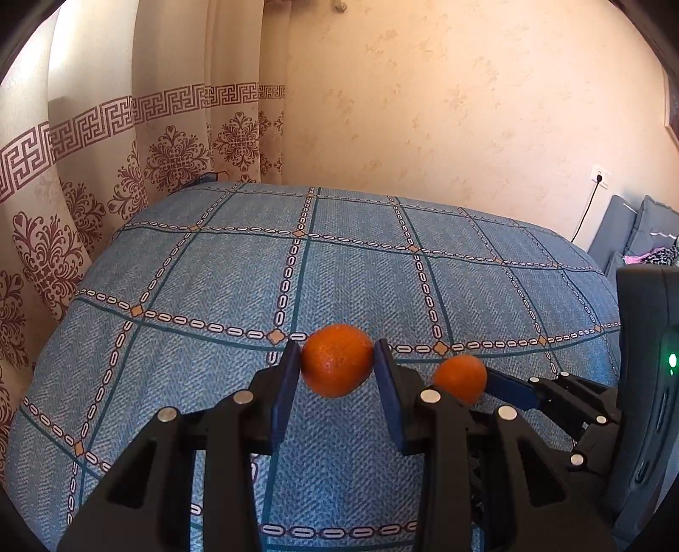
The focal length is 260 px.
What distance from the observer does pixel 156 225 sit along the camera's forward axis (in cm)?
26.1

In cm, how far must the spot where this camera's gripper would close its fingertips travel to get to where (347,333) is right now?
1.7

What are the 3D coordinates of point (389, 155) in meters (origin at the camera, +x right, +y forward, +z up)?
(0.198, 0.877, 0.467)

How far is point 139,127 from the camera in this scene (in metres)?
0.29

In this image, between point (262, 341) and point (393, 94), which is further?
point (393, 94)

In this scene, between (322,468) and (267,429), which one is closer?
(267,429)

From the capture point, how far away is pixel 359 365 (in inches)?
4.39

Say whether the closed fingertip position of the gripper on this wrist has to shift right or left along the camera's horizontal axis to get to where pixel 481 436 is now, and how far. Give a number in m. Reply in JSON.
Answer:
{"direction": "right", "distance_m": 0.043}

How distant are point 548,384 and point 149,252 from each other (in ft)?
1.19

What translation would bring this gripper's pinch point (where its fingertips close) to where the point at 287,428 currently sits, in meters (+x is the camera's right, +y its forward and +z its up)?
(-0.028, 0.000, -0.049)

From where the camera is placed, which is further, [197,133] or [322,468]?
[197,133]

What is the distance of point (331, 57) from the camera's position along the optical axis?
0.65 metres

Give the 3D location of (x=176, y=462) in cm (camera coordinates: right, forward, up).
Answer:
(-4.3, 4.8, -4.9)

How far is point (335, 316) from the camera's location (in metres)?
0.20

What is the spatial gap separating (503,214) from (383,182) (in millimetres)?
568

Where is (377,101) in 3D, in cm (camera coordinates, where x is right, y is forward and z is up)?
(14.5, 75.1, 62.8)

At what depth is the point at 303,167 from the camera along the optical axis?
933 millimetres

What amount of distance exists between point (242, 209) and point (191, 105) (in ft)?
0.80

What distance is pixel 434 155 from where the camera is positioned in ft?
2.81

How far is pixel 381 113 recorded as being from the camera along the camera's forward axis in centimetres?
78.0

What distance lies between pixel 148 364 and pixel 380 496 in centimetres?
17.2

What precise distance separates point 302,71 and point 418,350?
949 mm

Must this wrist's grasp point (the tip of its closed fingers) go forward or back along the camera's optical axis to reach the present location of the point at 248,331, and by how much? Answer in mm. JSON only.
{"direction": "forward", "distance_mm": 48}

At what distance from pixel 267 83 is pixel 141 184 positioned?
0.64 m

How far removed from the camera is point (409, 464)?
0.12m

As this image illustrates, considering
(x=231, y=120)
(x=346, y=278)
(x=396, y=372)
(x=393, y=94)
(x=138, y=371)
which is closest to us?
(x=396, y=372)

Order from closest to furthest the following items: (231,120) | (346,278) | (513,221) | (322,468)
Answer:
(322,468)
(346,278)
(513,221)
(231,120)
